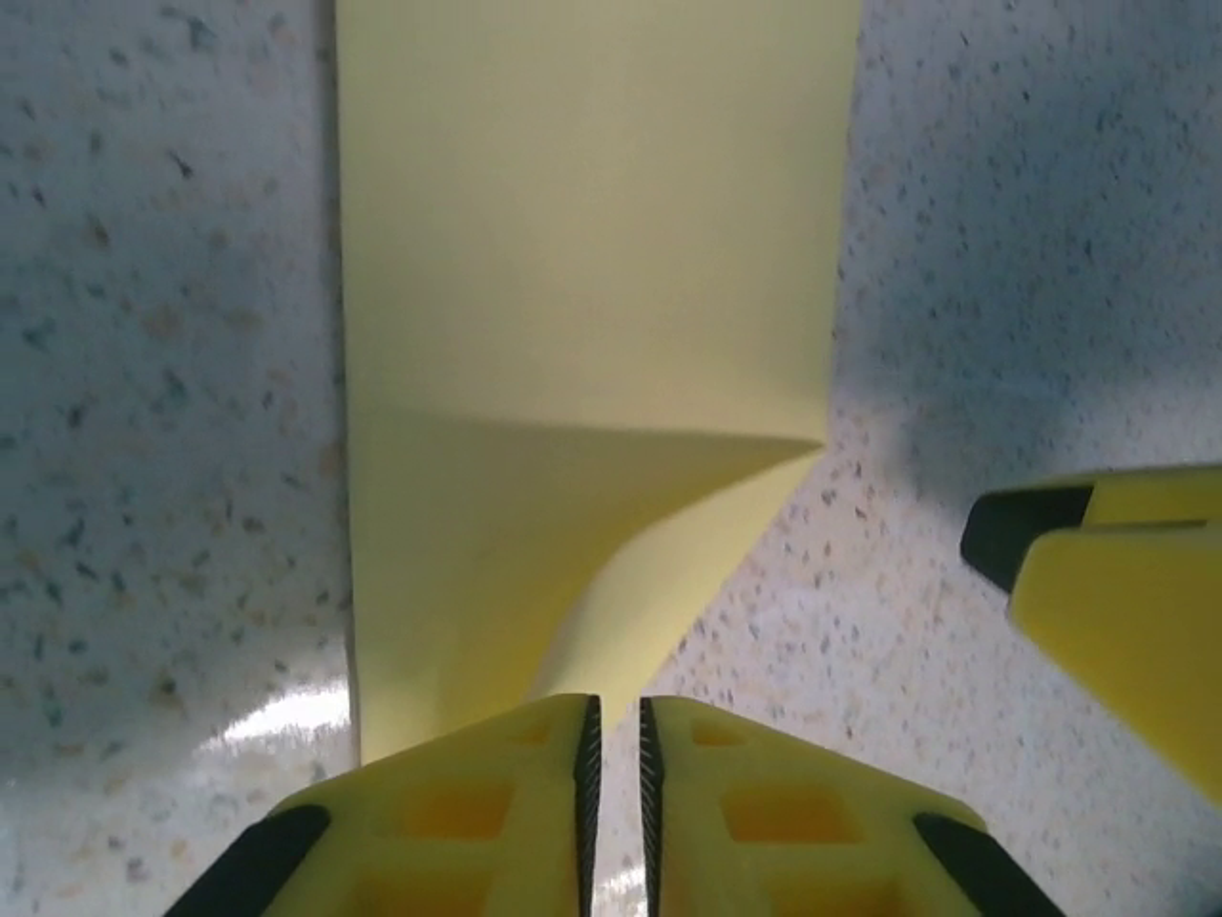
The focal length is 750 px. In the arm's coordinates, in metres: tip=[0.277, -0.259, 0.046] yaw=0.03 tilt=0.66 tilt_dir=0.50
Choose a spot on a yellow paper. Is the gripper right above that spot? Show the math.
Yellow paper: pixel (592, 190)
Spot straight below the gripper: (499, 633)
Gap right in the picture ≈ 0.018 m
Gap up in the picture ≈ 0.070 m
Picture right, in the arm's axes = (cos(yaw), sin(yaw)) = (cos(0.03), sin(0.03)) = (1.000, 0.030)
Picture up, in the arm's axes = (-sin(yaw), cos(yaw)) = (-0.030, 1.000)
Move = gap right × picture right + gap up × picture up = 0.018 × (1.000, 0.030) + 0.070 × (-0.030, 1.000) = (0.016, 0.071) m
New position = tip + move = (0.277, -0.259) + (0.016, 0.071) = (0.293, -0.188) m
Length of the move = √(0.016² + 0.071²) = 0.073 m
Lined up (within 0.02 m)? 0.073 ≥ 0.02, so no
